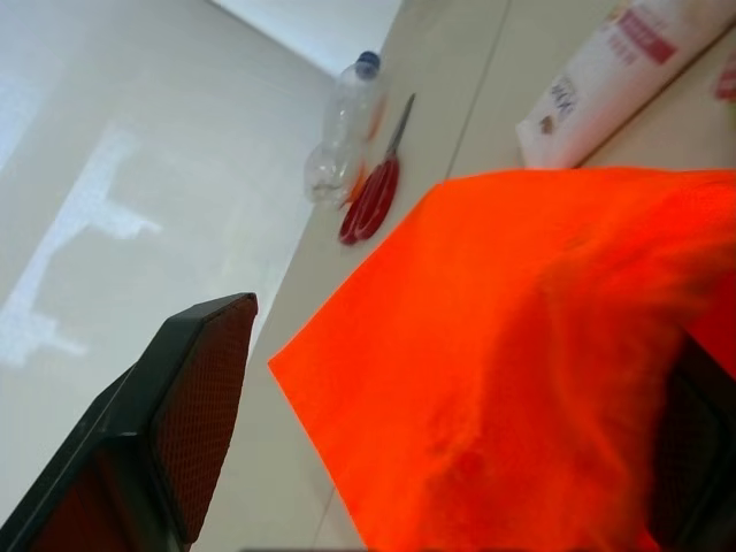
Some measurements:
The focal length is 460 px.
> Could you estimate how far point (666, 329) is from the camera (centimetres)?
7.0 centimetres
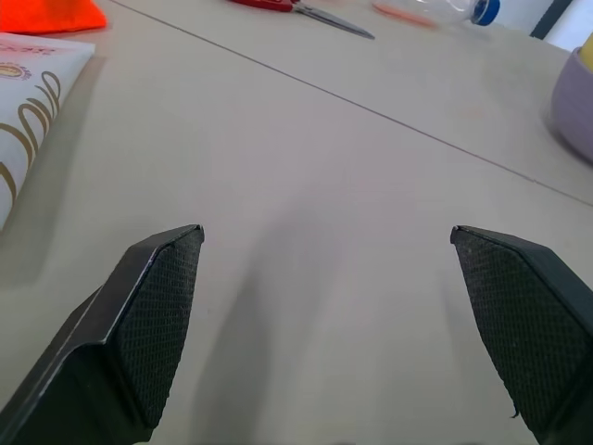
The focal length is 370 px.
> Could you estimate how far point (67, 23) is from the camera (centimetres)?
22.8 centimetres
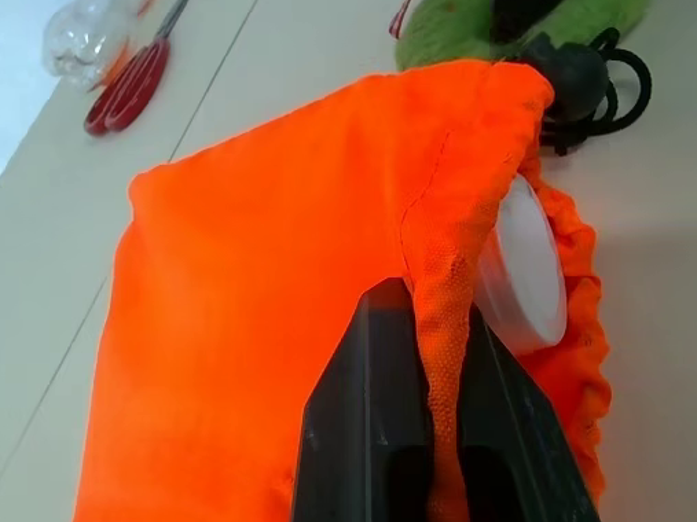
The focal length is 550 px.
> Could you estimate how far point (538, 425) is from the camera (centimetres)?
6.2 centimetres
